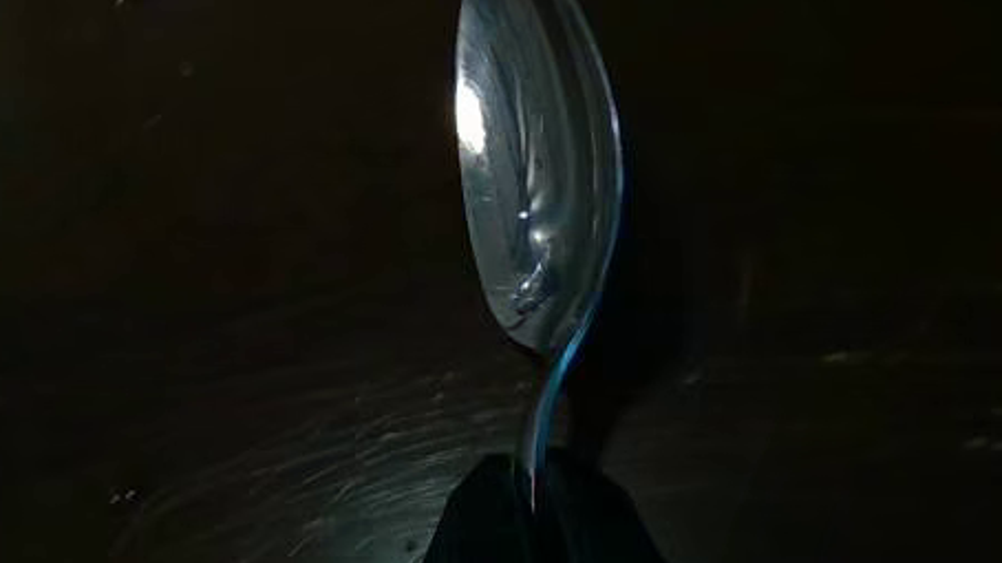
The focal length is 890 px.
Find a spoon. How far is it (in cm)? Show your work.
Location: (537, 115)
Edges: (472, 232), (621, 215)
Size in the image = sqrt((621 - 472)^2 + (232 - 215)^2) = 150 px
Physical size ≈ 2.0 cm
Depth = focal length * physical size / size in the image = 890 * 2.0 / 150 = 11.9 cm
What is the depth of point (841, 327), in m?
0.11
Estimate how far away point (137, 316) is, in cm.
16.4
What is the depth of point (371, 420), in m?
0.14
